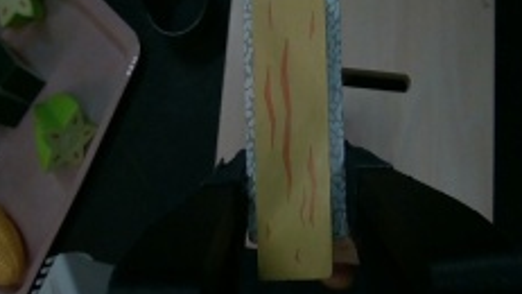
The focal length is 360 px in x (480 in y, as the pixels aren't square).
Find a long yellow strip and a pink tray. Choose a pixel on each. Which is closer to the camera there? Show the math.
Long yellow strip: at (290, 75), depth: about 10.5 cm
Pink tray: at (82, 48), depth: about 38.5 cm
Comparison: 10.5 < 38.5
Answer: long yellow strip
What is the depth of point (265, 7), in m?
0.11
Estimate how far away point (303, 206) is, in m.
0.10
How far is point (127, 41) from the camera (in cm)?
37.0
